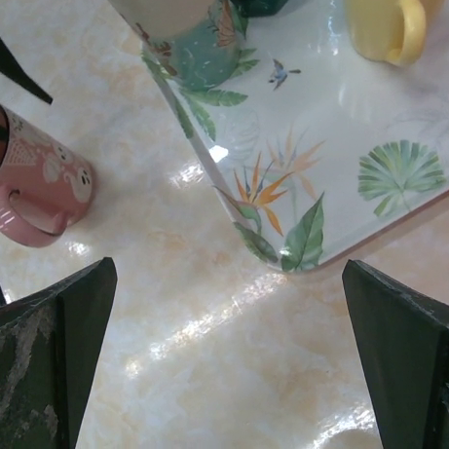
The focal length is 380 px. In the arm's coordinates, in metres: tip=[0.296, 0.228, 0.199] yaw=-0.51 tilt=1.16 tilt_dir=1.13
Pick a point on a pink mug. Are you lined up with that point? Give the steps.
Pink mug: pixel (26, 181)
Going straight down, the gripper lands at: (269, 301)
Error right in the picture ≈ -0.179 m
Error up in the picture ≈ 0.086 m
Picture right, in the arm's axes = (cos(yaw), sin(yaw)) = (cos(-0.51), sin(-0.51)) = (0.873, -0.488)
Picture up, in the arm's axes = (-sin(yaw), cos(yaw)) = (0.488, 0.873)
Move = error right * picture right + error up * picture up = -0.179 * (0.873, -0.488) + 0.086 * (0.488, 0.873) = (-0.114, 0.162) m
New position = tip + move = (0.296, 0.228) + (-0.114, 0.162) = (0.182, 0.390) m
Distance to move = sqrt((-0.114)^2 + 0.162^2) = 0.198 m
Lined up (within 0.02 m)? 0.198 >= 0.02, so no
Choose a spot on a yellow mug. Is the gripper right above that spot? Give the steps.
Yellow mug: pixel (390, 15)
Going straight down, the gripper lands at: (269, 301)
Error right in the picture ≈ 0.099 m
Error up in the picture ≈ 0.195 m
Picture right, in the arm's axes = (cos(yaw), sin(yaw)) = (cos(-0.51), sin(-0.51)) = (0.873, -0.488)
Picture up, in the arm's axes = (-sin(yaw), cos(yaw)) = (0.488, 0.873)
Move = error right * picture right + error up * picture up = 0.099 * (0.873, -0.488) + 0.195 * (0.488, 0.873) = (0.182, 0.122) m
New position = tip + move = (0.296, 0.228) + (0.182, 0.122) = (0.478, 0.350) m
Distance to move = sqrt(0.182^2 + 0.122^2) = 0.219 m
Lined up (within 0.02 m)? 0.219 >= 0.02, so no
